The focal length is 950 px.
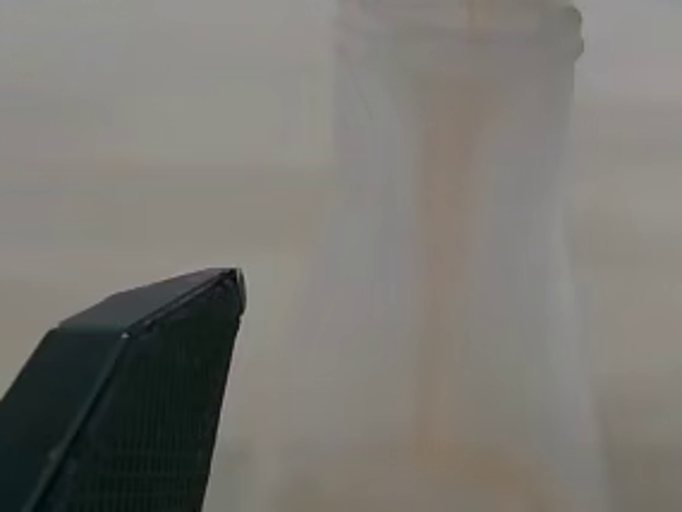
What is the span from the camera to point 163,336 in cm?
8.1

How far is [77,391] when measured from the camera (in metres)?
0.071

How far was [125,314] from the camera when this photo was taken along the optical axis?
0.269 feet

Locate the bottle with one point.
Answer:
(443, 362)

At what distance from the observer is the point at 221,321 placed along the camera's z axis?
0.316 ft
